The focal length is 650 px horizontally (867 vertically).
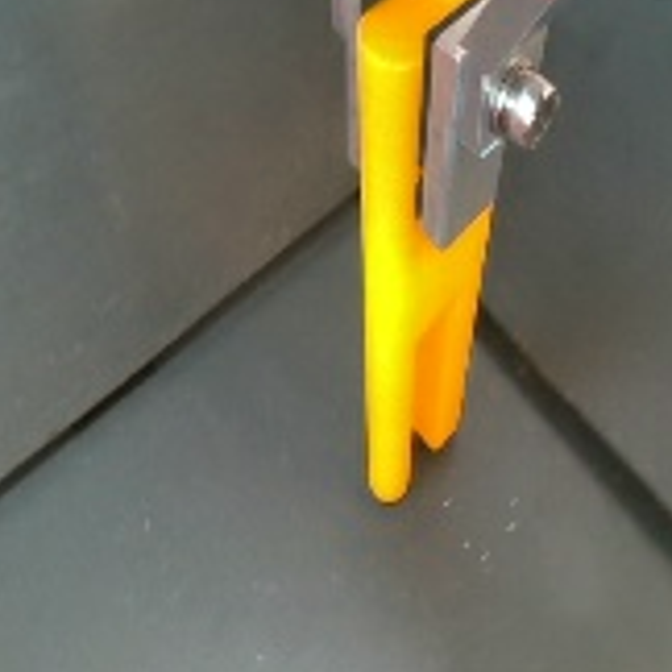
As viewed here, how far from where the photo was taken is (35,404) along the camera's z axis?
0.841ft

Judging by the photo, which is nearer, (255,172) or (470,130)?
(470,130)

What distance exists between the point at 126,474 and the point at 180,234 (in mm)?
75

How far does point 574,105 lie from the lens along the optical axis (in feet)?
0.799

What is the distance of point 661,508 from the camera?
0.758ft

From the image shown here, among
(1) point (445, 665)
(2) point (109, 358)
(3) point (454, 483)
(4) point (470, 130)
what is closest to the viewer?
(4) point (470, 130)

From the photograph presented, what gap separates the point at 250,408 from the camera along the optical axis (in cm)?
26.7

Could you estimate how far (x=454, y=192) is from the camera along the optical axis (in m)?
0.132

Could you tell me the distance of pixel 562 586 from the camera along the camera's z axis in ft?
0.736

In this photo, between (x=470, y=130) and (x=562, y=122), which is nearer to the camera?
(x=470, y=130)

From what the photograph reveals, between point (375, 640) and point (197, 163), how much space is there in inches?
6.21

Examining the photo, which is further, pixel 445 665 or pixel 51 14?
pixel 51 14

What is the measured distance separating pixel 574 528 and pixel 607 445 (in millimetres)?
29

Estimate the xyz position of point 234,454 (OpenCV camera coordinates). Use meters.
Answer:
(-0.039, 0.035, 0.259)

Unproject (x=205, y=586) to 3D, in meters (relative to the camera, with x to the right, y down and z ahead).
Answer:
(-0.046, 0.067, 0.237)

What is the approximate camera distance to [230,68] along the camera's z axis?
275mm

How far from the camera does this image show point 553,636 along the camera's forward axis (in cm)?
21.8

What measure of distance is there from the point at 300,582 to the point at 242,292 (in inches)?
4.09

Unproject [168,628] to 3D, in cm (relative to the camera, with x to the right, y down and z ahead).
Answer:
(-5.8, 7.6, 23.2)

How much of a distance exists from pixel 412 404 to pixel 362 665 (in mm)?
69

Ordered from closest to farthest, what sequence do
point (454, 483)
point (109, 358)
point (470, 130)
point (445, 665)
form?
point (470, 130) → point (445, 665) → point (454, 483) → point (109, 358)

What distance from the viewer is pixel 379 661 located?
8.66 inches
